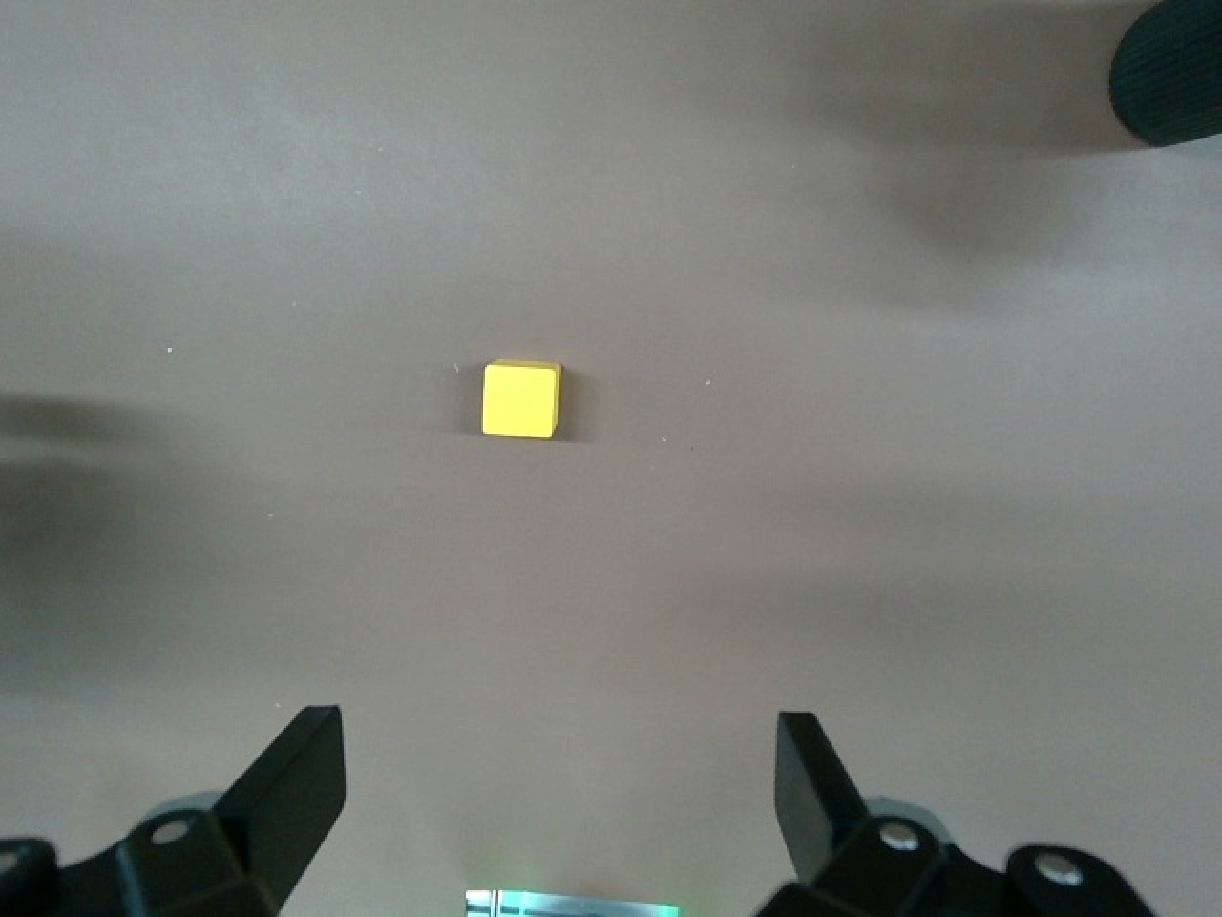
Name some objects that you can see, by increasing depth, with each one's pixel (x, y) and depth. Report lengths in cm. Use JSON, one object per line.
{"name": "dark green ribbed object", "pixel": [1165, 83], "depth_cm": 45.8}
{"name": "yellow cube", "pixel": [520, 398], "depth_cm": 51.8}

